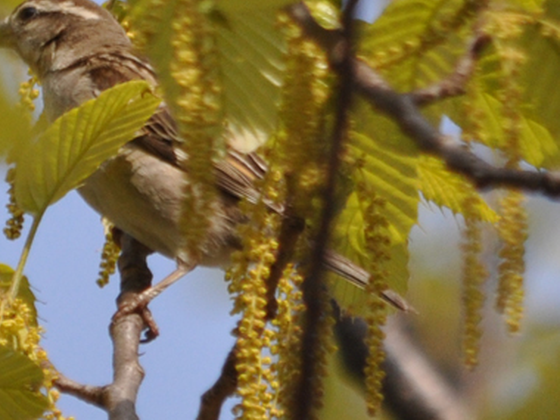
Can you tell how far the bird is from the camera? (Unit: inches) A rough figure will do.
Looks like 16 inches.
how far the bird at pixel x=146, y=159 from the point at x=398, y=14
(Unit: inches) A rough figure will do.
Roughly 6 inches.
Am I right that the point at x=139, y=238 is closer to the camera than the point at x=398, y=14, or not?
no
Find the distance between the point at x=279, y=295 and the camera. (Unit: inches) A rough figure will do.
I'd estimate 11 inches.
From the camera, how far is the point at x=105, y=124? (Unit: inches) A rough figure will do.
The depth is 11 inches.
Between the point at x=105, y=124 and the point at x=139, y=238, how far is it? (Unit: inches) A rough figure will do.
Somewhere around 5 inches.
